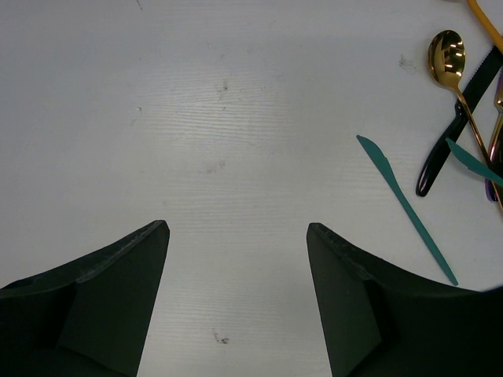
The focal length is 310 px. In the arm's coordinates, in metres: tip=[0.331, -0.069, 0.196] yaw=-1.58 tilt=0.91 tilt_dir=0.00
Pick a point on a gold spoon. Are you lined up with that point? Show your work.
Gold spoon: at (446, 51)
Where the gripper would land, going straight down: (243, 213)
Gap right in the picture ≈ 0.199 m
Gap up in the picture ≈ 0.163 m
Picture right, in the arm's axes = (cos(yaw), sin(yaw)) = (cos(-1.58), sin(-1.58)) = (-0.009, -1.000)
Picture up, in the arm's axes = (-sin(yaw), cos(yaw)) = (1.000, -0.009)
Move = gap right × picture right + gap up × picture up = 0.199 × (-0.009, -1.000) + 0.163 × (1.000, -0.009) = (0.161, -0.200) m
New position = tip + move = (0.331, -0.069) + (0.161, -0.200) = (0.492, -0.269) m
Length of the move = √(0.161² + (-0.200)²) = 0.257 m
Lined up (within 0.02 m)? 0.257 ≥ 0.02, so no
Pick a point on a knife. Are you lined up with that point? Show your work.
Knife: at (486, 72)
Where the gripper would land, going straight down: (243, 213)
Gap right in the picture ≈ 0.252 m
Gap up in the picture ≈ 0.149 m
Picture right, in the arm's axes = (cos(yaw), sin(yaw)) = (cos(-1.58), sin(-1.58)) = (-0.009, -1.000)
Picture up, in the arm's axes = (-sin(yaw), cos(yaw)) = (1.000, -0.009)
Move = gap right × picture right + gap up × picture up = 0.252 × (-0.009, -1.000) + 0.149 × (1.000, -0.009) = (0.147, -0.253) m
New position = tip + move = (0.331, -0.069) + (0.147, -0.253) = (0.478, -0.322) m
Length of the move = √(0.147² + (-0.253)²) = 0.293 m
Lined up (within 0.02 m)? 0.293 ≥ 0.02, so no
